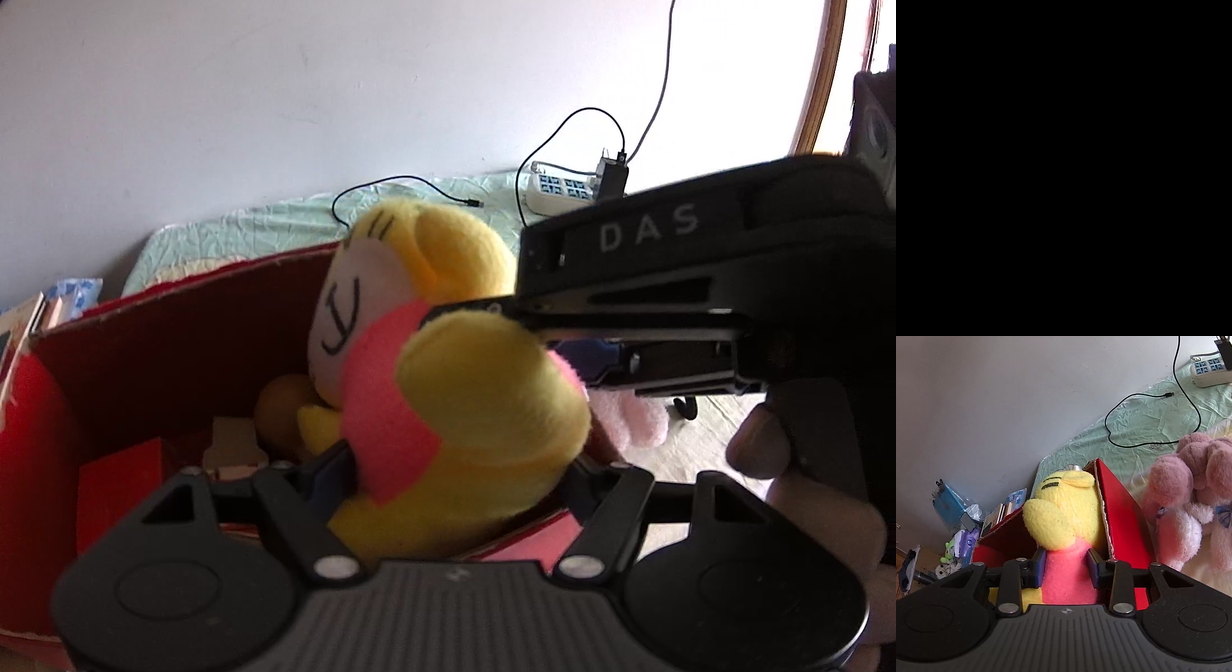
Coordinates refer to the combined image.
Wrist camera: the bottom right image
- Let me know the depth of the white wall at (988,399). (in millimetres)
- 519 mm
- What's the distance from my viewpoint to the surface at (1116,650)? (in millimetres)
- 36 mm
- What's the depth of the blue checked bow at (1225,516) in this frame? (in millimetres)
- 147 mm
- Could you check if the pale green quilted bedsheet at (1143,414) is closer to the camera than 240 mm? Reply YES or NO.
- NO
- What is the distance between the camera and the surface at (978,540)? (in millimetres)
- 348 mm
